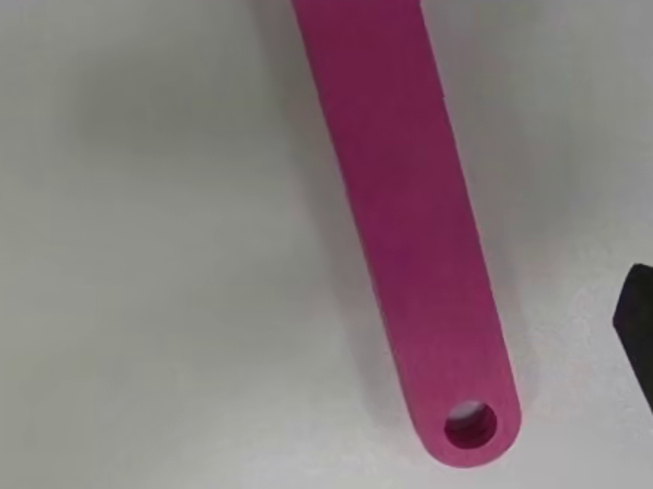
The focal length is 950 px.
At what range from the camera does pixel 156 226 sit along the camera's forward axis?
0.159m

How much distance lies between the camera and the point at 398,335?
161mm

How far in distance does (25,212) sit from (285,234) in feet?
0.143

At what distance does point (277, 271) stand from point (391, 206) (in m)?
0.022

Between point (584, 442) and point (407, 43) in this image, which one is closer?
point (407, 43)

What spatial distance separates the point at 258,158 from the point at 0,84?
4.3cm

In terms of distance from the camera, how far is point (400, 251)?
0.158 m

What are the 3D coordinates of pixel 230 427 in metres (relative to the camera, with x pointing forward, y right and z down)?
(0.170, -0.018, 0.033)

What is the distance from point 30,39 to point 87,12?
10 millimetres

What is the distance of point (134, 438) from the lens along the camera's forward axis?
168 millimetres

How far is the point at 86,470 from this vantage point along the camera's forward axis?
168 mm

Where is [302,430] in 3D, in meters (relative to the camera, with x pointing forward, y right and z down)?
(0.172, -0.005, 0.034)

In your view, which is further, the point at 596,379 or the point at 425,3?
the point at 596,379

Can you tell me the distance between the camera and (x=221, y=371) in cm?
16.7

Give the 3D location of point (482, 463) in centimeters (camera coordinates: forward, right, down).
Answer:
(16.7, 2.6, 3.8)

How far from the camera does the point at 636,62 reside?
6.36 inches

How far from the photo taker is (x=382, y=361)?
0.557ft

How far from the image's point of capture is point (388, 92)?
0.152 meters

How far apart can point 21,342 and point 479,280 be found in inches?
3.09
